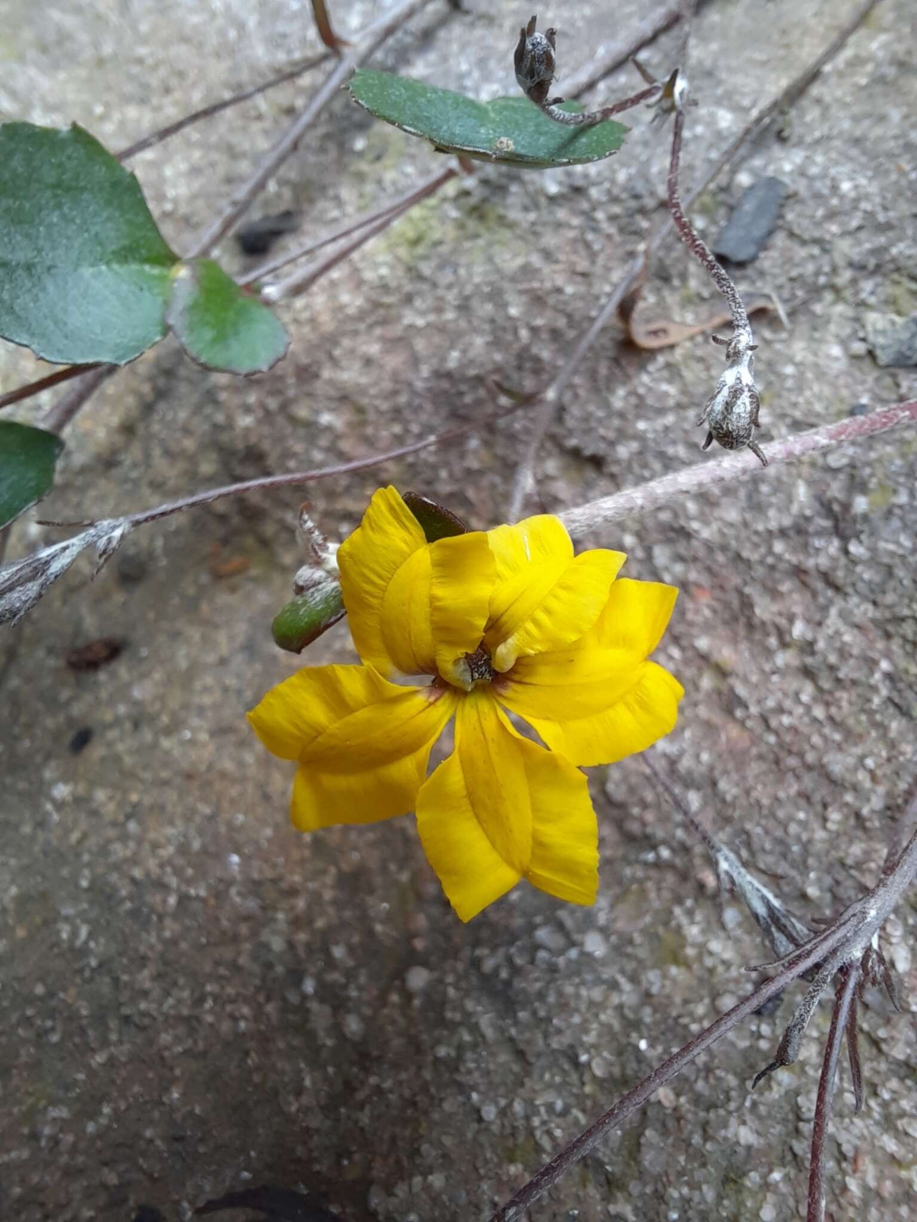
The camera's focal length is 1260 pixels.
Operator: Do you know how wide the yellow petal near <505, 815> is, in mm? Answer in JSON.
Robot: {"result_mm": 8}
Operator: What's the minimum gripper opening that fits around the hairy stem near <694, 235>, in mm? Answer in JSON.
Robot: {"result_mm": 1}
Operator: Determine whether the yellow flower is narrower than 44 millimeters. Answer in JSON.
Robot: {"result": true}
